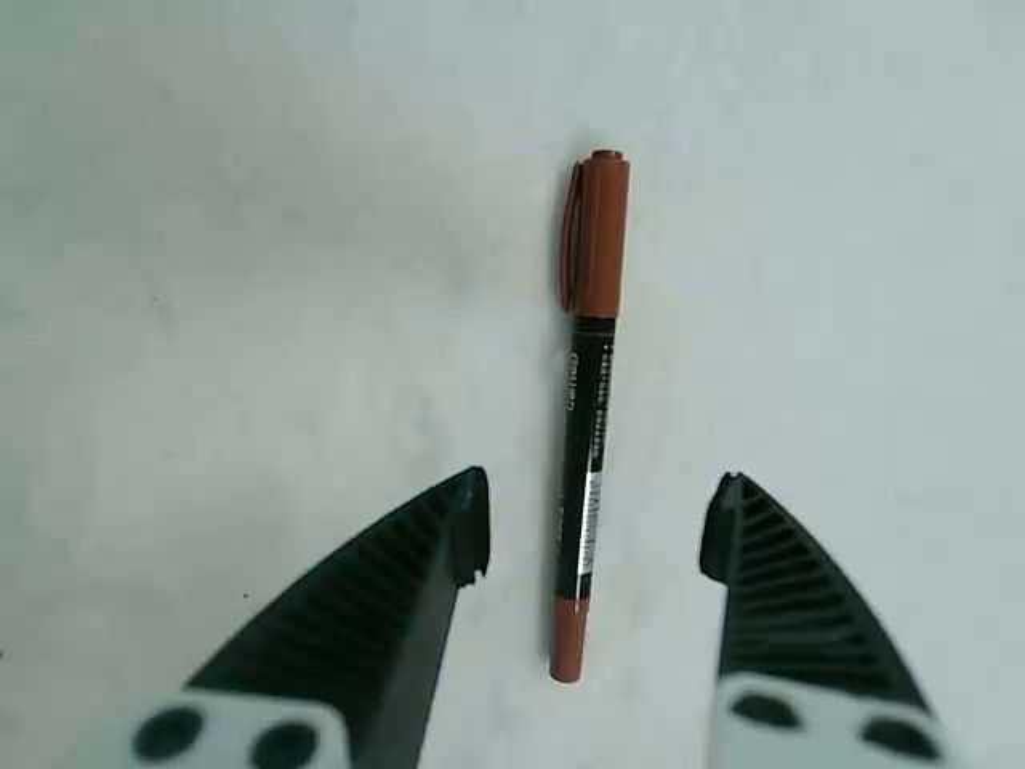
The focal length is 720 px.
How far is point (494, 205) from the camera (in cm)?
19.2
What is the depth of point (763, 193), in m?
0.20
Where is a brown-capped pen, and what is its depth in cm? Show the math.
Position in the image: (583, 433)
Opposite edges: (556, 679), (599, 149)
Apparent size = sqrt((599 - 556)^2 + (679 - 149)^2) = 532 px
Actual size ≈ 15.0 cm
Depth = focal length * actual size / apparent size = 720 * 15.0 / 532 = 20.3 cm
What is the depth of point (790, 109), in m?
0.20
